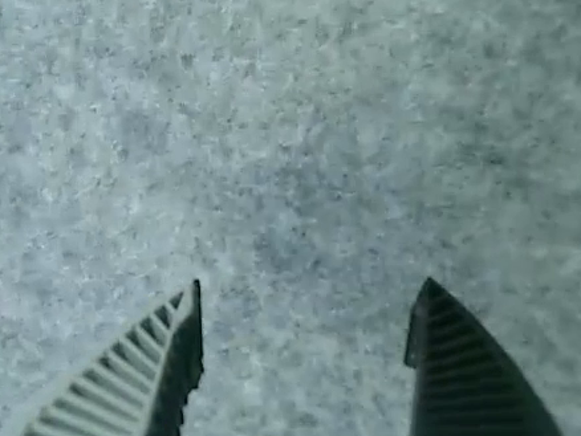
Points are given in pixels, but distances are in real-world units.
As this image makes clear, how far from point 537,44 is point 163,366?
0.332ft

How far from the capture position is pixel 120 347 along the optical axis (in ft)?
0.34

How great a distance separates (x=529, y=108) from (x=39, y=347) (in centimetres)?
13.3

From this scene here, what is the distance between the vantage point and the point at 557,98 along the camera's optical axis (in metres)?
0.13

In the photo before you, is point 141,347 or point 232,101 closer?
point 141,347

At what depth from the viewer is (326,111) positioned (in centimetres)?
13.7

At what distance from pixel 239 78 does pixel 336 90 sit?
2.2 cm

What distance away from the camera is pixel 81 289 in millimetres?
150

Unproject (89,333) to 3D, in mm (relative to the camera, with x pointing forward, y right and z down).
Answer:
(152, -52, 30)

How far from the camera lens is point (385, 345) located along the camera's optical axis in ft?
0.48

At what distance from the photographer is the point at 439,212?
139 millimetres

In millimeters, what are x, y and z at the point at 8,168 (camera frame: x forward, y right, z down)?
(147, -70, -12)

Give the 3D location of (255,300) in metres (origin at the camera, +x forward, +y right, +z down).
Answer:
(0.147, -0.009, 0.020)

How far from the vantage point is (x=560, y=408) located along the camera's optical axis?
144mm

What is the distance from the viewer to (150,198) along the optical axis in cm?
14.5

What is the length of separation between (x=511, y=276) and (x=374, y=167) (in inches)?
1.57

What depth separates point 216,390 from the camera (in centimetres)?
15.2

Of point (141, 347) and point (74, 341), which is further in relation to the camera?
point (74, 341)

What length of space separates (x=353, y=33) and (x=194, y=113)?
1.59 inches

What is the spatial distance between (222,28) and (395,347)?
0.09 metres

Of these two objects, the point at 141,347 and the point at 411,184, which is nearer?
the point at 141,347
